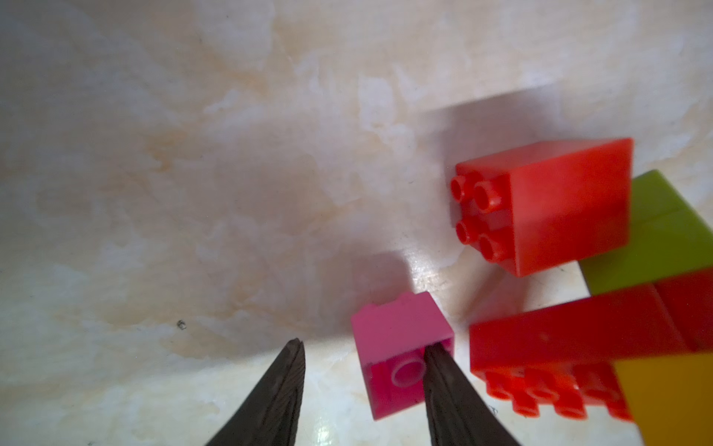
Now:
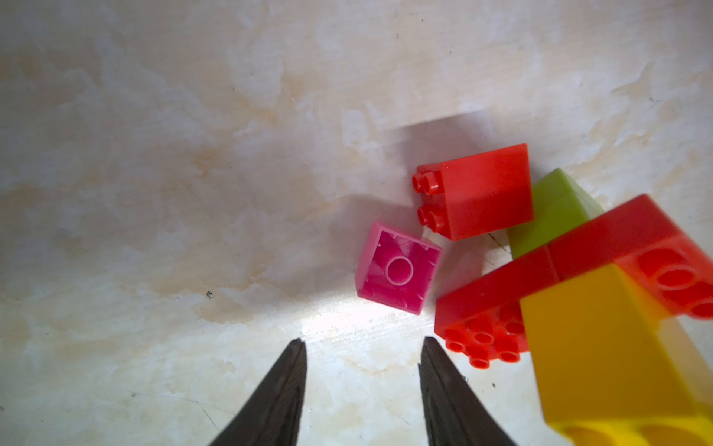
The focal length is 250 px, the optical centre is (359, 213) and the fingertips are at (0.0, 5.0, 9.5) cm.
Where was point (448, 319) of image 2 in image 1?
[491, 360]
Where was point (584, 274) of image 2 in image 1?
out of view
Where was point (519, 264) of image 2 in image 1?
[602, 303]
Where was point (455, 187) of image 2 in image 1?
[528, 204]
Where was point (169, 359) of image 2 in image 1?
[133, 401]
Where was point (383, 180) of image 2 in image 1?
[412, 177]
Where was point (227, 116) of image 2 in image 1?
[193, 81]
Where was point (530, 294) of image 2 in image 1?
[635, 357]
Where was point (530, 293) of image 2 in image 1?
[634, 355]
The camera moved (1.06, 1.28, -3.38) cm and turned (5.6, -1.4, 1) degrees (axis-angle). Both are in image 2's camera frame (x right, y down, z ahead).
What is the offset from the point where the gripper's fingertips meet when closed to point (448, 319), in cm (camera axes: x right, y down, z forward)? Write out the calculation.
In image 1: (491, 360)
Lens distortion: small
Corrected for the turn = (491, 360) rotated by (-5.6, 1.4, -1) degrees = (511, 395)
Disparity in y = 395 - 319 = 76 px
Pixels from centre = 395 - 213 = 182 px
Depth = (focal length * move down - pixels from centre * move ahead) / disparity = (250 * 1.28 - 182 * (-3.38)) / 76 = (320 - (-615.16)) / 76 = 935.16 / 76 = 12.3 cm
Right of the camera ~ 4.4 cm
Down from the camera ~ 4.9 cm
Offset = (right, down, depth) - fingertips = (4.4, 4.9, 12.3) - (0.0, 5.0, 9.5) = (4.4, -0.1, 2.8) cm
If I closed now, would that point be between the fingertips? no
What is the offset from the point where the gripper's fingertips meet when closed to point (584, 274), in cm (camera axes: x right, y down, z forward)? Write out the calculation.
In image 1: out of view, so can't triangulate
Depth ~ 8.2 cm
Right of the camera = (x - centre x) * depth / focal length = (584 - 359) * 8.2 / 250 = 7.4 cm
Down from the camera = (y - centre y) * depth / focal length = (274 - 213) * 8.2 / 250 = 2.0 cm
Offset = (right, down, depth) - fingertips = (7.4, 2.0, 8.2) - (0.0, 5.0, 9.5) = (7.4, -3.0, -1.3) cm
If I closed now, would that point be between the fingertips? no
